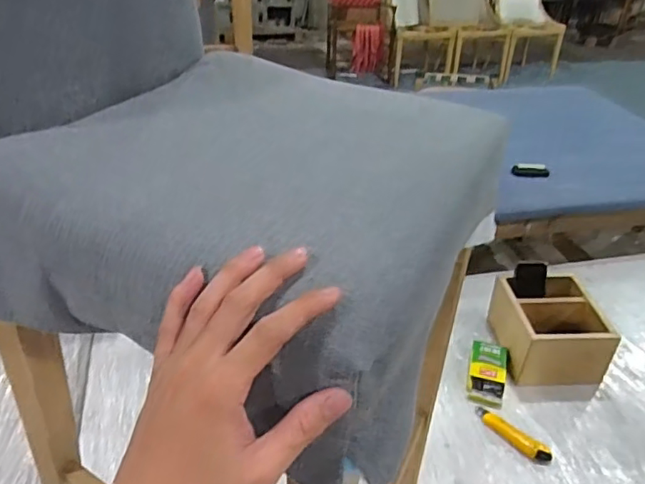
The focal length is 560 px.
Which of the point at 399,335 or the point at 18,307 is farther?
the point at 18,307

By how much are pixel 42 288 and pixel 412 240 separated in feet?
0.89

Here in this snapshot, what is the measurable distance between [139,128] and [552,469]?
3.219 feet

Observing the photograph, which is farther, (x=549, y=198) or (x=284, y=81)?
(x=549, y=198)

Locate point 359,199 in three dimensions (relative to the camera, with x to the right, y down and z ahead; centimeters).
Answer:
(2.6, -3.0, 40.0)

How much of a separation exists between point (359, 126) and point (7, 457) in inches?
34.87

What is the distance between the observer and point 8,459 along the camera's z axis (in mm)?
977

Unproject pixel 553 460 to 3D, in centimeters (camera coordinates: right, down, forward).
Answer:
(44.2, 41.9, 107.9)

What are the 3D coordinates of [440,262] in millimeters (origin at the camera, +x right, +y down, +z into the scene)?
(85, 15, 405)

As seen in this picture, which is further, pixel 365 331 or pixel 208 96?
pixel 208 96

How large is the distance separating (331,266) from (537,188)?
62.12 inches

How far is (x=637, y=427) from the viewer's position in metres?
1.16

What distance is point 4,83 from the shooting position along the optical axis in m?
0.46

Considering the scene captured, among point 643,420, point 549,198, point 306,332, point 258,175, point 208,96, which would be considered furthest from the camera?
point 549,198

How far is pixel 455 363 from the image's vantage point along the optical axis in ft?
4.17

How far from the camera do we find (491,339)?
1.37 m

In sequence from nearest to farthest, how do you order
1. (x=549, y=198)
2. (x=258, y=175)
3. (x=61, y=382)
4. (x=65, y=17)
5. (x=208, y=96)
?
(x=258, y=175)
(x=65, y=17)
(x=208, y=96)
(x=61, y=382)
(x=549, y=198)

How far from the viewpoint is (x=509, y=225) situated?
1.78 metres

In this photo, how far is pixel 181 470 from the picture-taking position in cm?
28.7

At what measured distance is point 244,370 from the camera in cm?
29.6

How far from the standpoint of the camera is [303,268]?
0.34 m

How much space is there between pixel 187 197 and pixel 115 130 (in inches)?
5.36

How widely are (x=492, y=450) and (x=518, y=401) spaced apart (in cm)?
15.0
